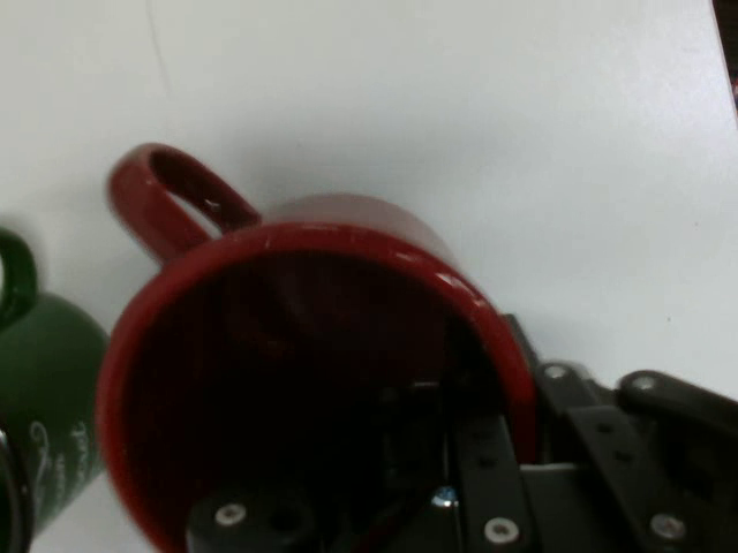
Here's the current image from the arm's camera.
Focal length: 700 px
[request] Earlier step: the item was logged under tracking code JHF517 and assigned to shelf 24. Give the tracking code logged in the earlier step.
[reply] The tracking code was JHF517.
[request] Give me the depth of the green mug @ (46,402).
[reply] approx. 193 millimeters
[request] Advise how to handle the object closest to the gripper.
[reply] Grip the rim gently but firmly.
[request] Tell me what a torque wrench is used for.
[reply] A torque wrench is used to tighten a nut or bolt to a specific torque.
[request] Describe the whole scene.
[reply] A red mug with its open top facing the camera sits on a white surface, with black gripper parts around its rim and inside it. A green mug with white writing is partly visible at the left edge. The rest of the surface in view is mostly clear.
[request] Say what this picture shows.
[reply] A black gripper is at a red mug on a white surface, with part of a green mug at the left.
